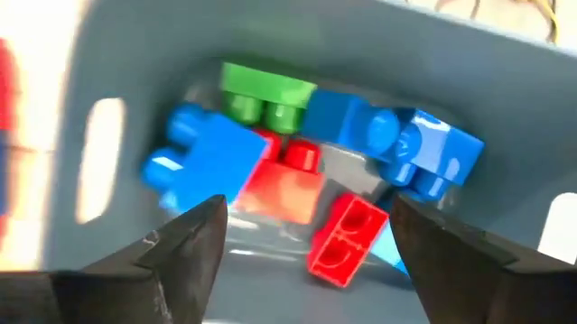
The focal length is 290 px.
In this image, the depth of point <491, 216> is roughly 220 mm.
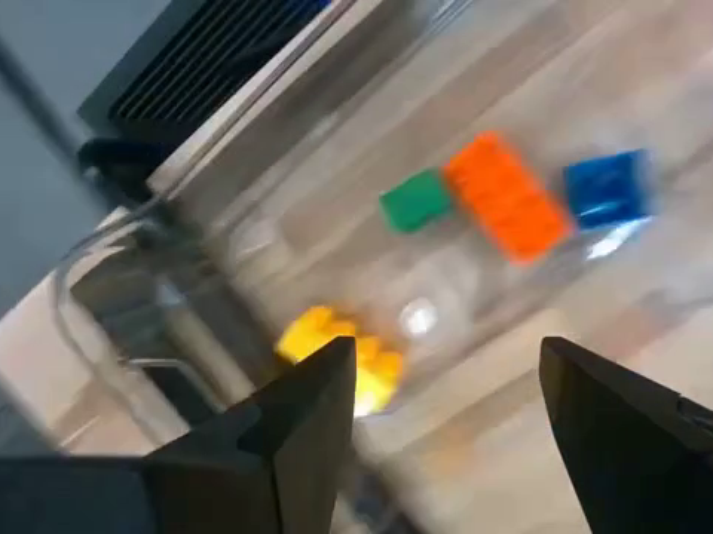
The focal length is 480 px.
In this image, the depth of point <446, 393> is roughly 283 mm.
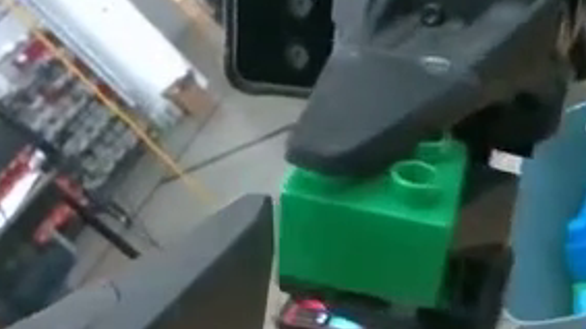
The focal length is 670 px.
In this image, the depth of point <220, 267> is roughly 85 mm.
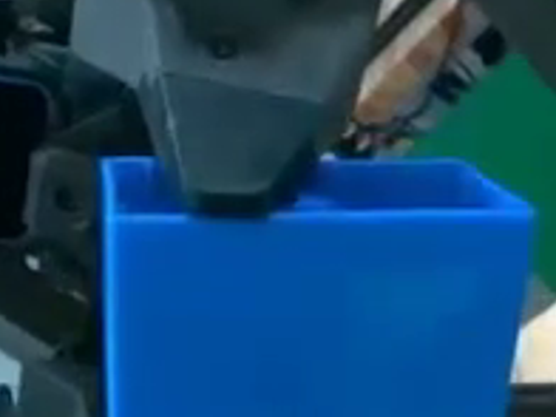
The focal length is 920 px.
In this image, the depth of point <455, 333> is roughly 139 mm.
